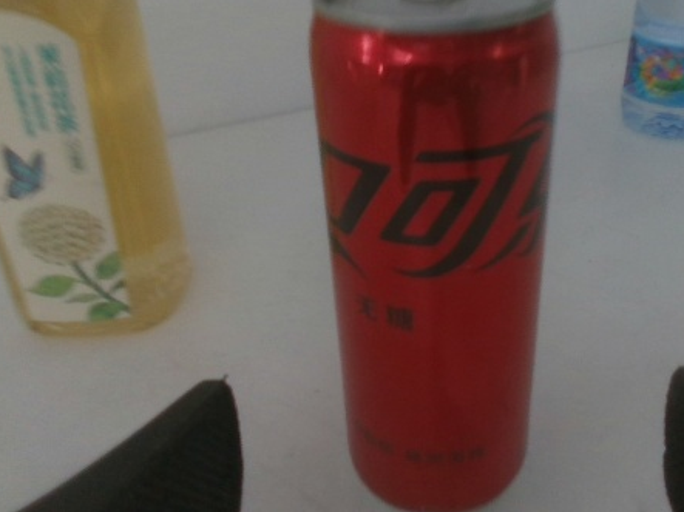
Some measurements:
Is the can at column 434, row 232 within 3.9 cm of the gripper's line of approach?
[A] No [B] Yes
B
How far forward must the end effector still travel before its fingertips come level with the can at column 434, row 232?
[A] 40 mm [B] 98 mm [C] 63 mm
A
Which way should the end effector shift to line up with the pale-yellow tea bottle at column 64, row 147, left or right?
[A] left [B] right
A
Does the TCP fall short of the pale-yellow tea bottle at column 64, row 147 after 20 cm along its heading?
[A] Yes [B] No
B
